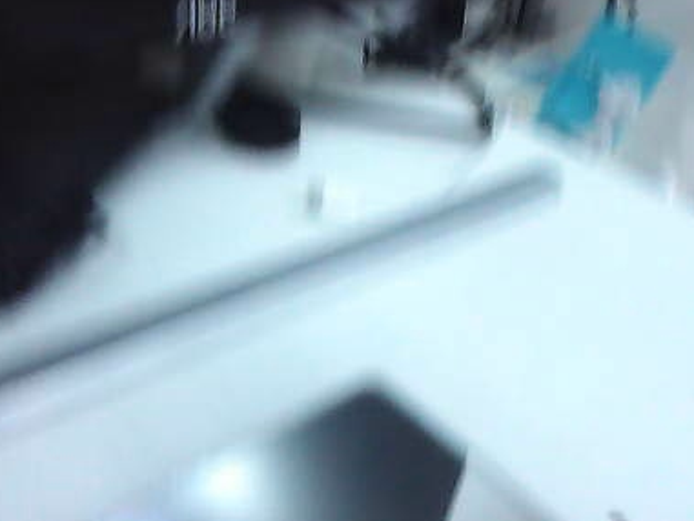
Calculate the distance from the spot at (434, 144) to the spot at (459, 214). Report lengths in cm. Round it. 7 centimetres.
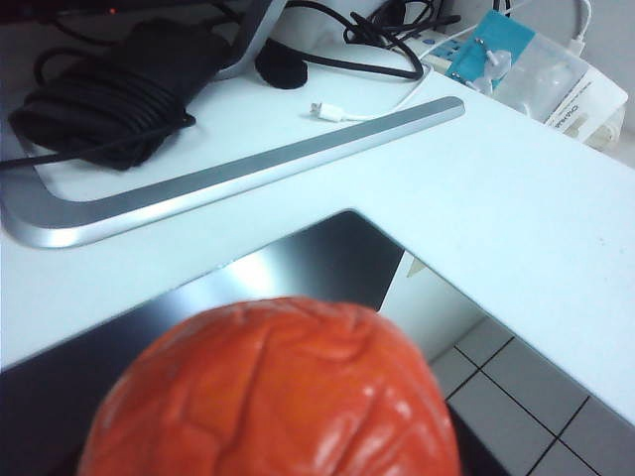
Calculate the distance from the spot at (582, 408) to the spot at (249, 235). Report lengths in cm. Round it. 17 centimetres.
